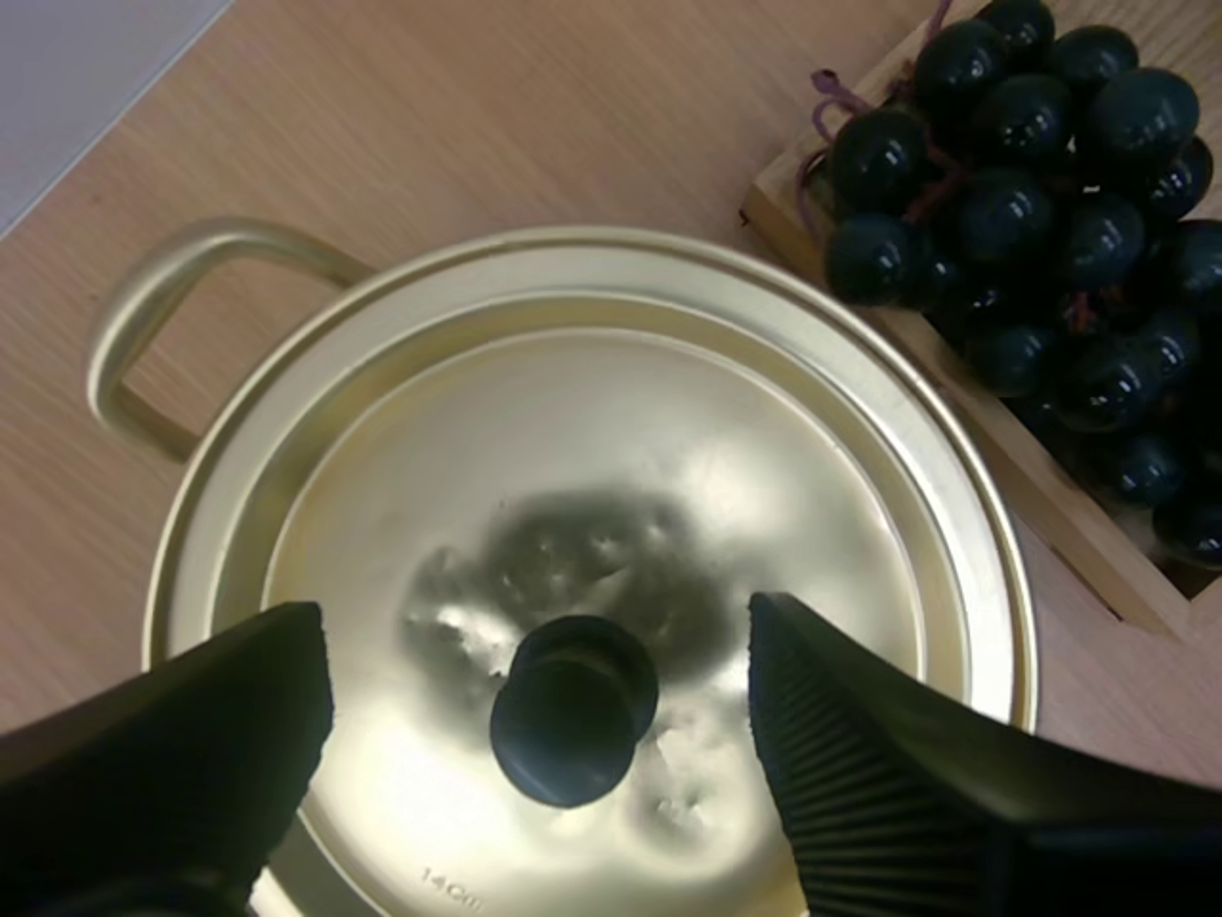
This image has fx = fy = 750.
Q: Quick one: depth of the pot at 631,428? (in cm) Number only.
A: 14.5
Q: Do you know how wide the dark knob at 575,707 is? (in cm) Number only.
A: 2.3
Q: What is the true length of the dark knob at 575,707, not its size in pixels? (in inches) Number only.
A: 1.3
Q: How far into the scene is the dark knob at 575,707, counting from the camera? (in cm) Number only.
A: 11.6
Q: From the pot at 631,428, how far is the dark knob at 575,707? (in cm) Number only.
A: 5.4
